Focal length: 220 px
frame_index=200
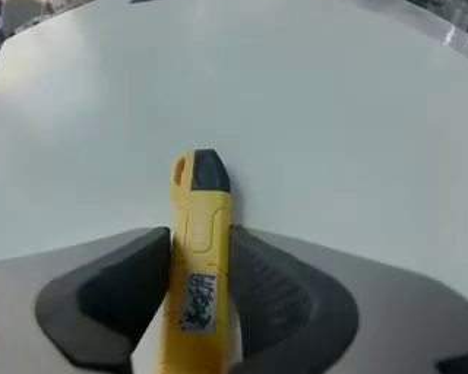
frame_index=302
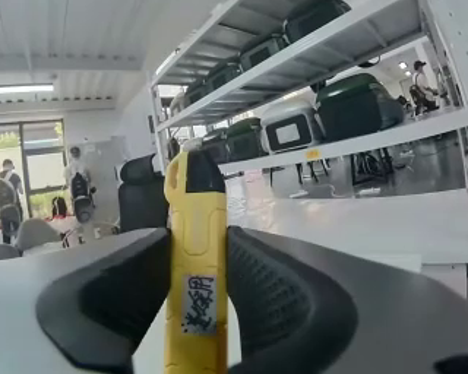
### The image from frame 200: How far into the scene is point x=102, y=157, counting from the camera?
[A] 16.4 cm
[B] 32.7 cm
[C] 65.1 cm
A

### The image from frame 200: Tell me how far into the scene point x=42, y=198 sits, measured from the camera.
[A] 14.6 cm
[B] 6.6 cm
A

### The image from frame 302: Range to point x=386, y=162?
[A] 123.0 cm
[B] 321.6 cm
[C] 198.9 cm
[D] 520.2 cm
B

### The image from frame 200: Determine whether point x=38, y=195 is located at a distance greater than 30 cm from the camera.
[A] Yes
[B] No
B

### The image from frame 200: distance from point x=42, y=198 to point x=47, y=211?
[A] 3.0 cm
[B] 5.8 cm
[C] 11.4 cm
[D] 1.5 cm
D

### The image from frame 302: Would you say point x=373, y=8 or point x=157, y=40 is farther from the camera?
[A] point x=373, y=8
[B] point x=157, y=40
B

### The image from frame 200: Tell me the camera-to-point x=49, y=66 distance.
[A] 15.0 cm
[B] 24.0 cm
B

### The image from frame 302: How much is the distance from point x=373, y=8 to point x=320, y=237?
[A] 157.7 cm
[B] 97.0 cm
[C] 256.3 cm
B

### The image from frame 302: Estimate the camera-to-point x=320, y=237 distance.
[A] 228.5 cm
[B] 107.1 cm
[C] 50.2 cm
B

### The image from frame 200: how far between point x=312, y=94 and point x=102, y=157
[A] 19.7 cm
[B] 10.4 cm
A

